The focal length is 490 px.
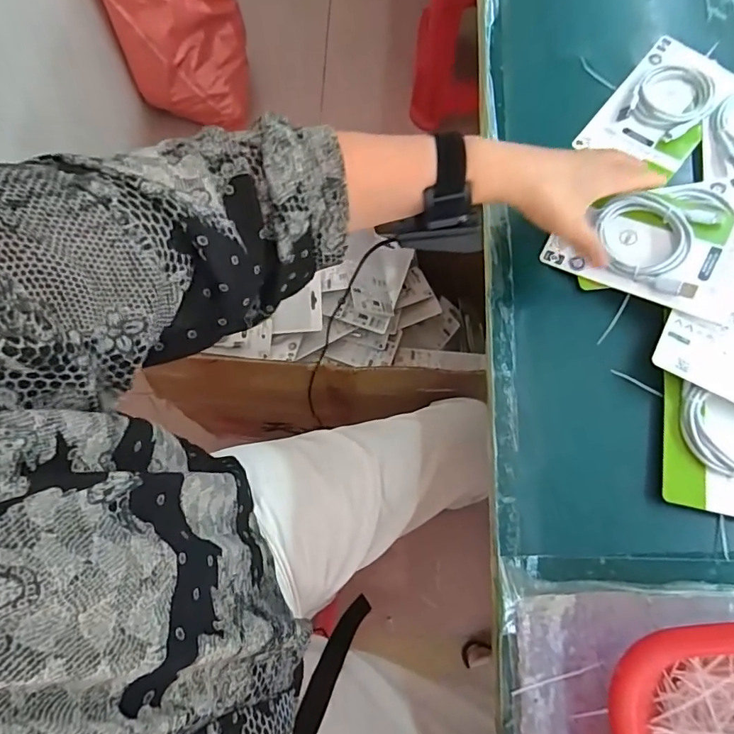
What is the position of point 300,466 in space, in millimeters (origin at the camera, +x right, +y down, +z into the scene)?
(-76, 116, 566)

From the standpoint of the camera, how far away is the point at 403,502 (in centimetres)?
57.7

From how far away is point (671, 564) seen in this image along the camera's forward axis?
35.5 cm

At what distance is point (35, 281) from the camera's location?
0.210 m

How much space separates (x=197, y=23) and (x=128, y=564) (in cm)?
144.5

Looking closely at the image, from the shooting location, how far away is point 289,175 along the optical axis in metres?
0.319

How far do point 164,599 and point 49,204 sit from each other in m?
0.183

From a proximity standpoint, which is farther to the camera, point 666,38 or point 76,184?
point 666,38

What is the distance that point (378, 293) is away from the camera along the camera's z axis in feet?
2.687

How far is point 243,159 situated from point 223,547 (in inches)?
9.51

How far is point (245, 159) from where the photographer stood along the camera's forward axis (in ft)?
1.033

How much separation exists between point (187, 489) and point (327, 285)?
0.564 meters

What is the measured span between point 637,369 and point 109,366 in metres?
0.390

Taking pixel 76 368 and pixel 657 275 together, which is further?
pixel 657 275

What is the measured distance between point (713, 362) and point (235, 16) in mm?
1455

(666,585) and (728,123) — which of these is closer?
(666,585)

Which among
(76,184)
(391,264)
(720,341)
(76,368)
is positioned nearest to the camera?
(76,368)

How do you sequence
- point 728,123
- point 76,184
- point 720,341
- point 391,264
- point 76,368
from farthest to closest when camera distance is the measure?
point 391,264 > point 728,123 > point 720,341 > point 76,184 > point 76,368

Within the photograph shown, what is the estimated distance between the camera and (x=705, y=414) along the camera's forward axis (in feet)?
1.235

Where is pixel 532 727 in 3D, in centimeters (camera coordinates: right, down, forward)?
(11.3, 24.6, 32.2)

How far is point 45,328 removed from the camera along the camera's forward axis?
191mm

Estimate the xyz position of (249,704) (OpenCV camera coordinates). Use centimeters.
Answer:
(-7.4, 21.6, 31.1)

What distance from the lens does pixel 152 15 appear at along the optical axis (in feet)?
4.011
